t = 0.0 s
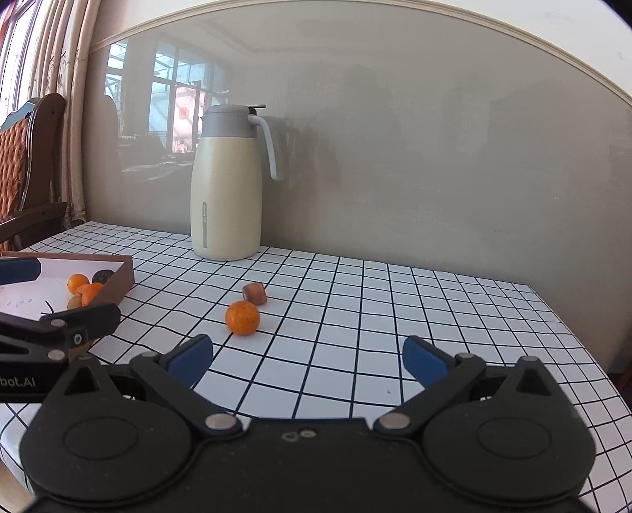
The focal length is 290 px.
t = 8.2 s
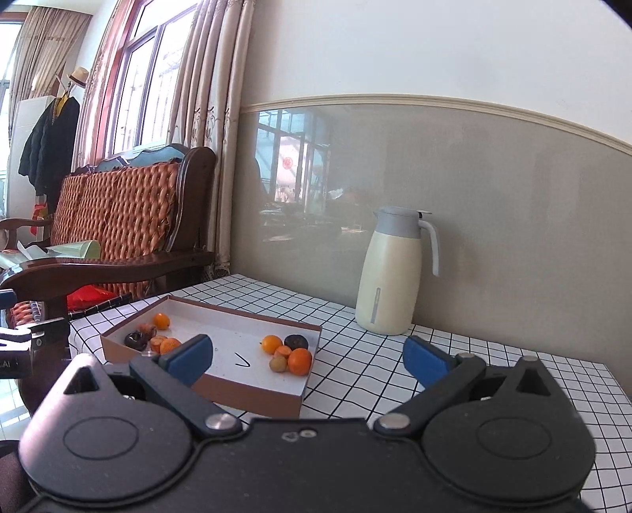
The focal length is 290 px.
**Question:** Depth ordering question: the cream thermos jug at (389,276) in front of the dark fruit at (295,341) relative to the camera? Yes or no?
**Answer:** No

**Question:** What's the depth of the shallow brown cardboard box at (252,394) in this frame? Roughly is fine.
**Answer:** Depth: 0.34m.

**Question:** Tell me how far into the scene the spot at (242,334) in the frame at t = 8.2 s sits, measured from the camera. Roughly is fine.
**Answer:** It's roughly 0.55m from the lens.

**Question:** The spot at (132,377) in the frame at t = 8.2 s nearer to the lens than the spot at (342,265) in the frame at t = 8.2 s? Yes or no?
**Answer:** Yes

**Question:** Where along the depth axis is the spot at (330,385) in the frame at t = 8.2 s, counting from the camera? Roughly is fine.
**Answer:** 0.43m, roughly.

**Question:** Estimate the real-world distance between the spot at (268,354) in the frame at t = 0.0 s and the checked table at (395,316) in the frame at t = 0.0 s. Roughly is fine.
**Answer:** It comes to 0.19m.

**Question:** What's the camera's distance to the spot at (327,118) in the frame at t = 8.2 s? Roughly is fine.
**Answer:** That's 0.75m.

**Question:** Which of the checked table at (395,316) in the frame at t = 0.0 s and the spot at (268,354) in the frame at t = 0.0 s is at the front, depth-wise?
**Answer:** The spot at (268,354) in the frame at t = 0.0 s, by the look of it.

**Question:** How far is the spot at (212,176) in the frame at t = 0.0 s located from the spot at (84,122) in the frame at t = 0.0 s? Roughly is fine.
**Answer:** Roughly 0.61m in a straight line.

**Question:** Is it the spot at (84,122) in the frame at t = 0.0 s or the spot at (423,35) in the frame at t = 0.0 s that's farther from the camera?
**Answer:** The spot at (84,122) in the frame at t = 0.0 s, by depth.

